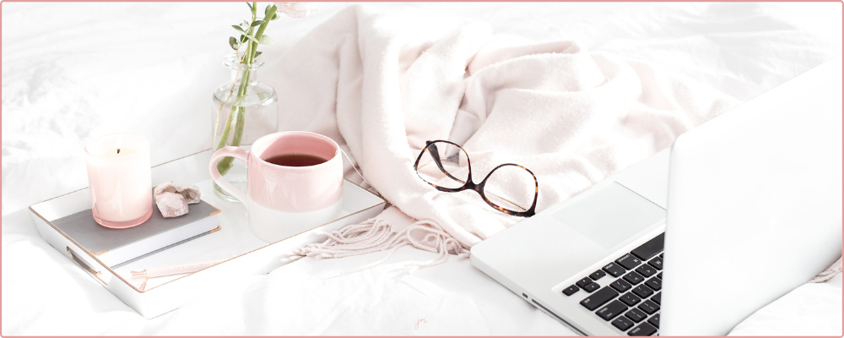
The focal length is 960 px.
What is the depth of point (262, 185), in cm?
93.1
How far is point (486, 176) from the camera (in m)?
1.054
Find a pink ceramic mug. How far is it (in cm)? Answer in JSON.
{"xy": [286, 184], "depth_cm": 92.2}
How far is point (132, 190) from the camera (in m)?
0.918
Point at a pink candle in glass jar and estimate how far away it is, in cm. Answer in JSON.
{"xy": [120, 179], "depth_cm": 90.8}
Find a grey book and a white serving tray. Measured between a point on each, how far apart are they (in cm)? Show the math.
Grey book: pixel (140, 234), depth: about 92.5 cm
White serving tray: pixel (194, 249), depth: about 95.0 cm
Offset in the image plane: about 4.9 cm
Depth offset = 95.0 - 92.5 = 2.5 cm
Distance = sqrt(offset in the image plane^2 + depth offset^2) = sqrt(4.9^2 + 2.5^2) = 5.5 cm
